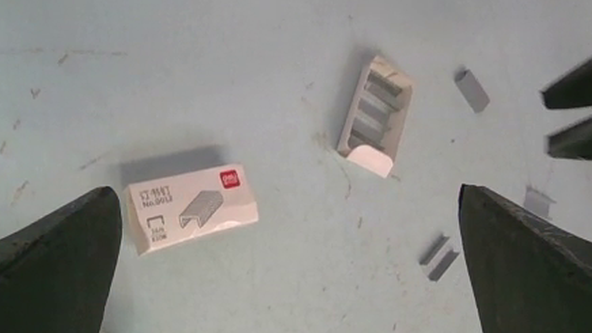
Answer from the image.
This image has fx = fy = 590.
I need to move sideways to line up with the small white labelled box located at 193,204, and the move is 4 centimeters to the left.
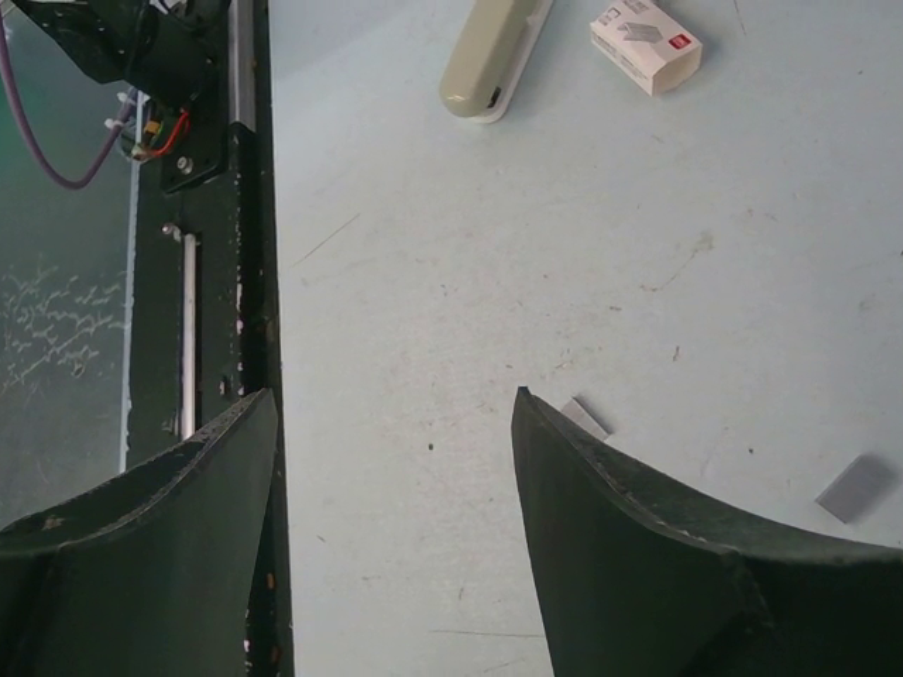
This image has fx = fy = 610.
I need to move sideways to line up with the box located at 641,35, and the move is 13 centimeters to the right.
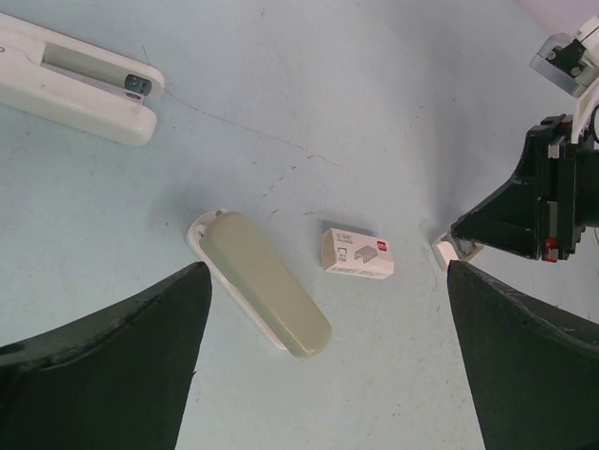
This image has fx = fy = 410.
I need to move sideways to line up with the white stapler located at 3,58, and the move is 17 centimeters to the left.
